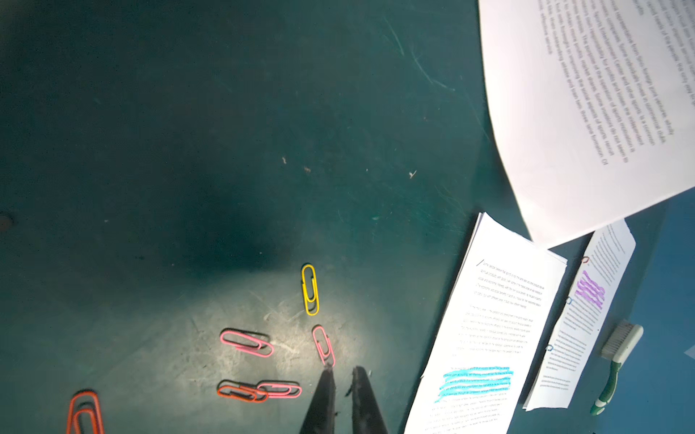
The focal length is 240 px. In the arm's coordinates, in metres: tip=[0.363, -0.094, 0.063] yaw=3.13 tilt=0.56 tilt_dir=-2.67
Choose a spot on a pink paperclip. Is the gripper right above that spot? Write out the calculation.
Pink paperclip: at (254, 350)
Spot straight below the gripper: (299, 311)
Gap right in the picture ≈ -0.026 m
Gap up in the picture ≈ -0.015 m
Picture right, in the arm's axes = (cos(yaw), sin(yaw)) = (cos(3.13), sin(3.13)) = (-1.000, 0.012)
Picture up, in the arm's axes = (-sin(yaw), cos(yaw)) = (-0.012, -1.000)
Move = gap right * picture right + gap up * picture up = -0.026 * (-1.000, 0.012) + (-0.015) * (-0.012, -1.000) = (0.026, 0.015) m
Target = tip + move = (0.363, -0.094) + (0.026, 0.015) = (0.389, -0.079) m
Length of the move = sqrt(0.026^2 + 0.015^2) = 0.030 m
Lined up (within 0.02 m)? 0.030 >= 0.02, so no
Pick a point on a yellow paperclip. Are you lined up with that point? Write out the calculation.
Yellow paperclip: at (307, 300)
Spot straight below the gripper: (299, 311)
Gap right in the picture ≈ 0.005 m
Gap up in the picture ≈ 0.005 m
Picture right, in the arm's axes = (cos(yaw), sin(yaw)) = (cos(3.13), sin(3.13)) = (-1.000, 0.012)
Picture up, in the arm's axes = (-sin(yaw), cos(yaw)) = (-0.012, -1.000)
Move = gap right * picture right + gap up * picture up = 0.005 * (-1.000, 0.012) + 0.005 * (-0.012, -1.000) = (-0.005, -0.005) m
Target = tip + move = (0.363, -0.094) + (-0.005, -0.005) = (0.358, -0.099) m
Length of the move = sqrt((-0.005)^2 + (-0.005)^2) = 0.007 m
Lined up (within 0.02 m)? 0.007 < 0.02, so yes
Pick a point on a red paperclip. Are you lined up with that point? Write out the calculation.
Red paperclip: at (95, 412)
Spot straight below the gripper: (299, 311)
Gap right in the picture ≈ -0.092 m
Gap up in the picture ≈ -0.021 m
Picture right, in the arm's axes = (cos(yaw), sin(yaw)) = (cos(3.13), sin(3.13)) = (-1.000, 0.012)
Picture up, in the arm's axes = (-sin(yaw), cos(yaw)) = (-0.012, -1.000)
Move = gap right * picture right + gap up * picture up = -0.092 * (-1.000, 0.012) + (-0.021) * (-0.012, -1.000) = (0.092, 0.020) m
Target = tip + move = (0.363, -0.094) + (0.092, 0.020) = (0.455, -0.074) m
Length of the move = sqrt(0.092^2 + 0.020^2) = 0.094 m
Lined up (within 0.02 m)? 0.094 >= 0.02, so no
